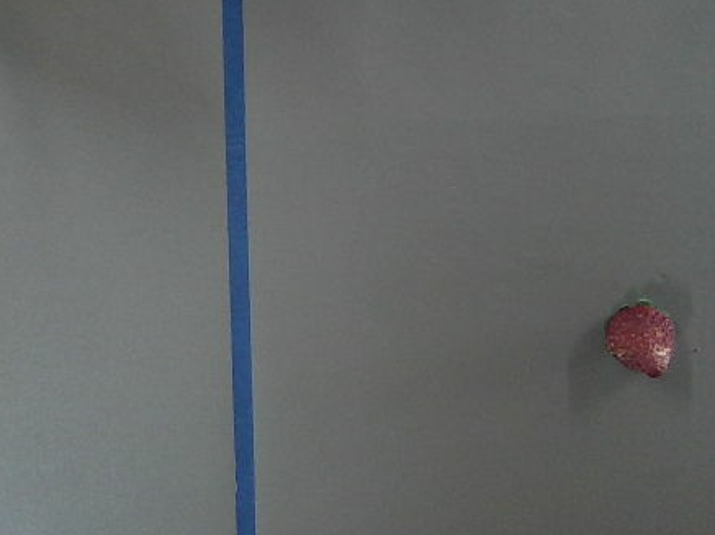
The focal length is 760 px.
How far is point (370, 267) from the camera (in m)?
0.37
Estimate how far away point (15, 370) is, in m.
0.38
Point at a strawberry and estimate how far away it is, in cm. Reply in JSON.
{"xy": [642, 332], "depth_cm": 34.4}
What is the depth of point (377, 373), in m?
0.38
